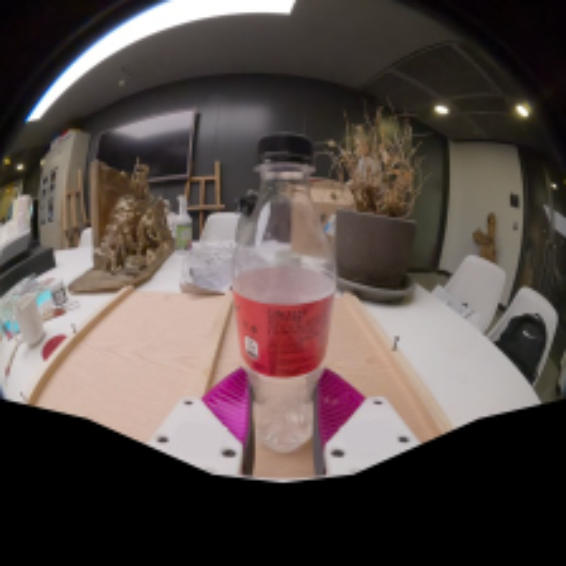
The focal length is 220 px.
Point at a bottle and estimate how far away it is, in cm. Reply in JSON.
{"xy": [284, 286], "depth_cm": 8.6}
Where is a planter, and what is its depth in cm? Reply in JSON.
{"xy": [372, 251], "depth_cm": 47.2}
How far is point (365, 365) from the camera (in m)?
0.29
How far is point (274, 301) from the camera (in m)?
0.09
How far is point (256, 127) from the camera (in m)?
2.04
